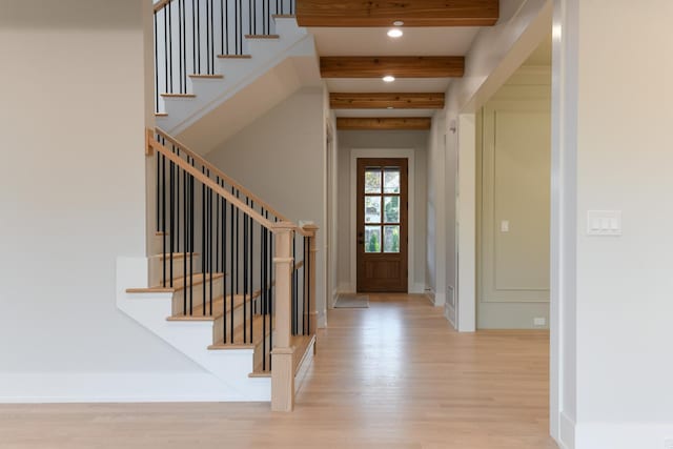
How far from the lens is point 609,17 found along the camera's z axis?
2393 mm

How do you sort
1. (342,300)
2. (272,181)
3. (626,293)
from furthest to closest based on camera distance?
(342,300) → (272,181) → (626,293)

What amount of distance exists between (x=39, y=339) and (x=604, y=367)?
3203 millimetres

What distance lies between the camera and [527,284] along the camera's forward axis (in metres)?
5.45

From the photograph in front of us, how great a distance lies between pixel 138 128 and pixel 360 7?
1.95 m

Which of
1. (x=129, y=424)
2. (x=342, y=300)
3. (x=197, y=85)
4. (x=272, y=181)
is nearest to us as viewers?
(x=129, y=424)

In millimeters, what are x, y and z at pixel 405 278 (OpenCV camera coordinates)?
(1184, 922, 8883)

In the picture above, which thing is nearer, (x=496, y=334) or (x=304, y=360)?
(x=304, y=360)

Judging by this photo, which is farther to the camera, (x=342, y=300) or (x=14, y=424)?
(x=342, y=300)

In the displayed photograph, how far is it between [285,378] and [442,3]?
9.72 feet

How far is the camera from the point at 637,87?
2.41 metres

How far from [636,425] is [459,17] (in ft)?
9.84

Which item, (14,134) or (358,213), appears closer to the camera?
(14,134)

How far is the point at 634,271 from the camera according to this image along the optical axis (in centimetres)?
241

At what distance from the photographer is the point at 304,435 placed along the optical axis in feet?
8.92

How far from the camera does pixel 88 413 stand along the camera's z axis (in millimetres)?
3035

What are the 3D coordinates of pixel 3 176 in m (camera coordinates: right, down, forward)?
(-2.07, -0.30, 3.21)

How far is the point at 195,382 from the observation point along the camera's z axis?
3229 millimetres

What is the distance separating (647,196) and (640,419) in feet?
3.42

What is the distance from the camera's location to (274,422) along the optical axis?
2.89 meters

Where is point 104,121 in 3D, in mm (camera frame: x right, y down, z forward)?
(-1439, -639, 3207)

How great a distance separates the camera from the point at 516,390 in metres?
3.49

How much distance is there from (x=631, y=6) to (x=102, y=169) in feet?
9.89
